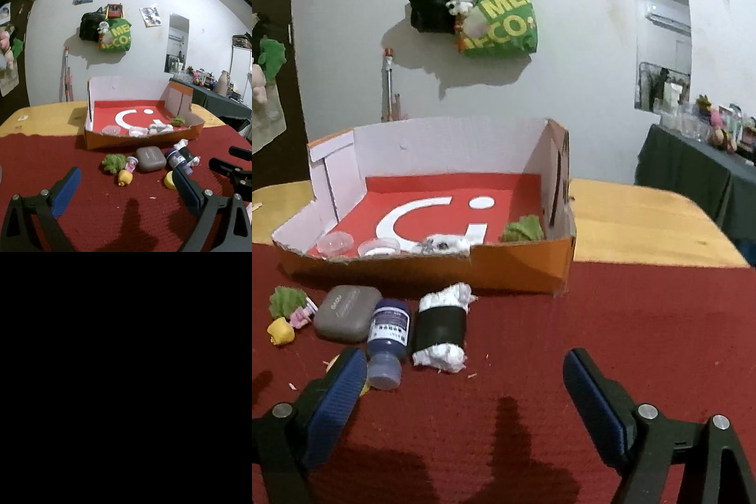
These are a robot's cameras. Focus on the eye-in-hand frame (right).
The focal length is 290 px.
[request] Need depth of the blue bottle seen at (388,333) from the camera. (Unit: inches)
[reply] 6.6
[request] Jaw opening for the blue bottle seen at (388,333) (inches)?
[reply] 1.0
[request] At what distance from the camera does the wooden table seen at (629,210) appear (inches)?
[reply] 13.7
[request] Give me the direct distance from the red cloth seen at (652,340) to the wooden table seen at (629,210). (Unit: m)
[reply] 0.242
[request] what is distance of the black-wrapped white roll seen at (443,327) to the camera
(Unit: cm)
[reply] 17.6
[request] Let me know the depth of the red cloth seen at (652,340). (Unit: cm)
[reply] 17.3
